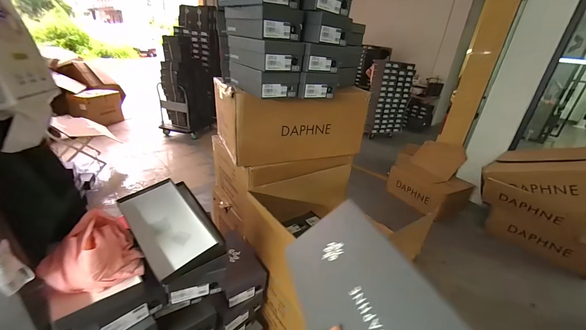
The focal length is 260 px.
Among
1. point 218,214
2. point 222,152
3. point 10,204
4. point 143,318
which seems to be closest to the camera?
point 10,204

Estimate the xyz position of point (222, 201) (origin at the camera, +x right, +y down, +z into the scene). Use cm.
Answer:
(-39.3, 20.2, 142.5)

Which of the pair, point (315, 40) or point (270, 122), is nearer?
point (315, 40)

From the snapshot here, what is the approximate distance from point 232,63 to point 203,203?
191.6cm

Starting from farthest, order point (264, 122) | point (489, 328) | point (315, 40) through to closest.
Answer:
point (489, 328)
point (264, 122)
point (315, 40)

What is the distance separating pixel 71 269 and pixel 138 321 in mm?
219

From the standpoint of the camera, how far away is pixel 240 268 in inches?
38.99

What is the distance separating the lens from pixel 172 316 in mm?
805

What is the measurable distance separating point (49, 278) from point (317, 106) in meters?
1.001

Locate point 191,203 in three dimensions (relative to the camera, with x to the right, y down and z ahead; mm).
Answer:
(-323, 122, 811)

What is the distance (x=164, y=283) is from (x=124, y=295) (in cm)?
13.5

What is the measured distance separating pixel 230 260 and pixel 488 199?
2.284m

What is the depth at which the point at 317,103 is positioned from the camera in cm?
113.0

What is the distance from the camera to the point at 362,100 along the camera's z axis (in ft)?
3.978

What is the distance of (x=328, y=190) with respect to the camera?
1.392 meters

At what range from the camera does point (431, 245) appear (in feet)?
7.167

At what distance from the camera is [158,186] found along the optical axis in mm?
821

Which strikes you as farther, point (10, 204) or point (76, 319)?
point (76, 319)

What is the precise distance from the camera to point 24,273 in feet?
1.700

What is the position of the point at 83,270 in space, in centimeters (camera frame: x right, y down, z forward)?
(-45.9, 23.0, 55.8)

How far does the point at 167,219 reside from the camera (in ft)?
2.514

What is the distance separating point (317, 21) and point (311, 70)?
0.157 metres

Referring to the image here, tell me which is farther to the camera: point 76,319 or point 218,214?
point 218,214
